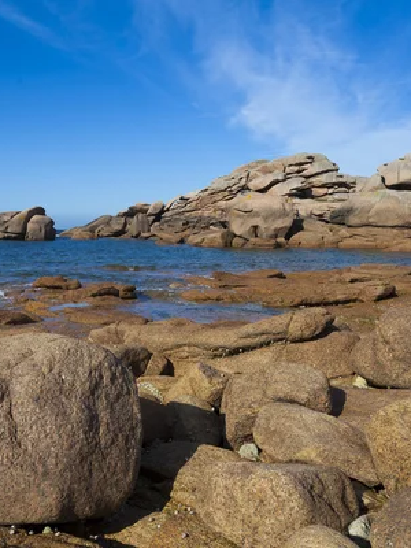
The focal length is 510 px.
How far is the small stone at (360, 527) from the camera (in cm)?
419.9
